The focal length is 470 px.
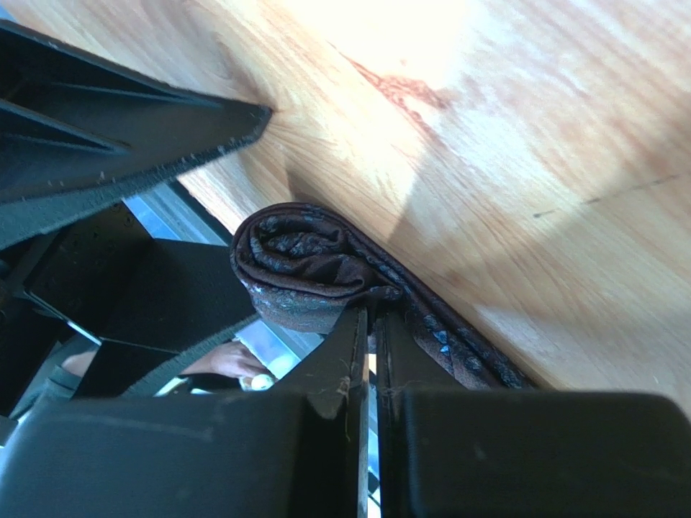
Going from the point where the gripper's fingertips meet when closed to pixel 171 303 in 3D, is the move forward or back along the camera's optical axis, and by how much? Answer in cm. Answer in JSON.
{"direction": "forward", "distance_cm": 4.5}

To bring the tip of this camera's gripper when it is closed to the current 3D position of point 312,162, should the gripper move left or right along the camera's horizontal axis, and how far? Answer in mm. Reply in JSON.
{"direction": "left", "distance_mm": 20}

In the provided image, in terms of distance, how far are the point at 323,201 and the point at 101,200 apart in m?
0.06

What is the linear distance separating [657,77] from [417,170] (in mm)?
52

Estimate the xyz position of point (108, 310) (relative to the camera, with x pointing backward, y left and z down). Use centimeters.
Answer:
(-19.3, 9.5, 2.1)

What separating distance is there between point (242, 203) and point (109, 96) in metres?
0.09

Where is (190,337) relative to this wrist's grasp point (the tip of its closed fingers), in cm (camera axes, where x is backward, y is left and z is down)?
(-3.6, 7.0, 1.4)

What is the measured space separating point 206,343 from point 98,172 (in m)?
0.09

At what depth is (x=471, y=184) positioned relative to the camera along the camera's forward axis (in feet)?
0.29

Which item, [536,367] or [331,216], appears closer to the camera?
[536,367]

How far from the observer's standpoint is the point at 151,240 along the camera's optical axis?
216 millimetres

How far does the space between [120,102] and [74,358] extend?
0.10 metres

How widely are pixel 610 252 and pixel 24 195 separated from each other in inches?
4.88

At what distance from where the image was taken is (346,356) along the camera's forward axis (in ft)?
0.32

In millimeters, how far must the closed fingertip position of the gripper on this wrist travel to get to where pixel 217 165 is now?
106

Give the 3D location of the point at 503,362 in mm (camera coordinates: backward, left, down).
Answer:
(-126, -44, 29)

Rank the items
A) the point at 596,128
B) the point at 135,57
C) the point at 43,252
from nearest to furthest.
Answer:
the point at 596,128 → the point at 43,252 → the point at 135,57

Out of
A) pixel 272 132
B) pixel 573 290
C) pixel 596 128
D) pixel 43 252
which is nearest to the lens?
pixel 596 128

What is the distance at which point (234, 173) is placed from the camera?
19.7 centimetres

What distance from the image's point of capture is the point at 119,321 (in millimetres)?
192

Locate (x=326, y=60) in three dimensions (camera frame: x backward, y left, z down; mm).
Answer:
(-95, 4, -41)

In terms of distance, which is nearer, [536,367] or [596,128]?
[596,128]

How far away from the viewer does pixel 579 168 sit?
66 millimetres

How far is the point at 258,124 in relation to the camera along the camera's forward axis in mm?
124

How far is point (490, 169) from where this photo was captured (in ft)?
0.27

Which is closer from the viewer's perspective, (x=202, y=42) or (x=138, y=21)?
(x=202, y=42)

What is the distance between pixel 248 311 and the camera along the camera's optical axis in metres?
0.19
